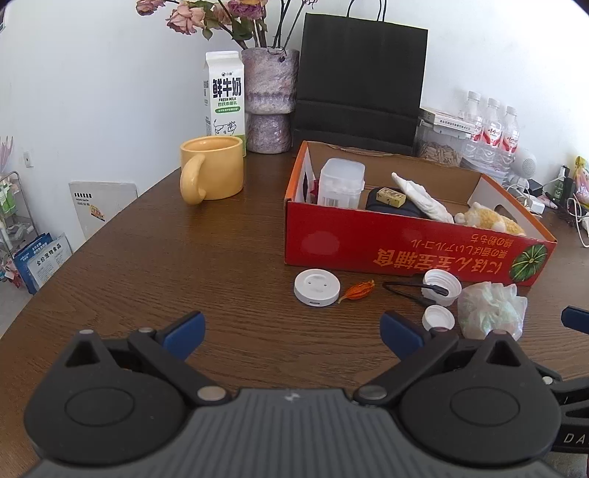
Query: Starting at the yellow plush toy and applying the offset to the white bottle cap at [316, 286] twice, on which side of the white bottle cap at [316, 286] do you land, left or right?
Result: left
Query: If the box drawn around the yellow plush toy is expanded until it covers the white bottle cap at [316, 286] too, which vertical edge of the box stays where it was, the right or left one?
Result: right
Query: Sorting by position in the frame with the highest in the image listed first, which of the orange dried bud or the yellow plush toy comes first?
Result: the yellow plush toy
